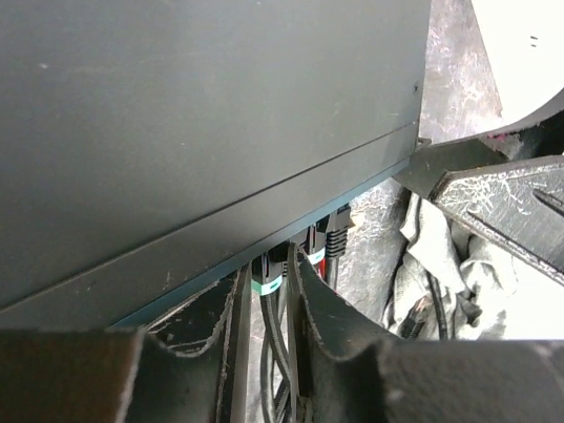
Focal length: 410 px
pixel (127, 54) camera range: 7.4 cm.
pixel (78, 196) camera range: 7.5 cm.
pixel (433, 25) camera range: 26.9 cm.
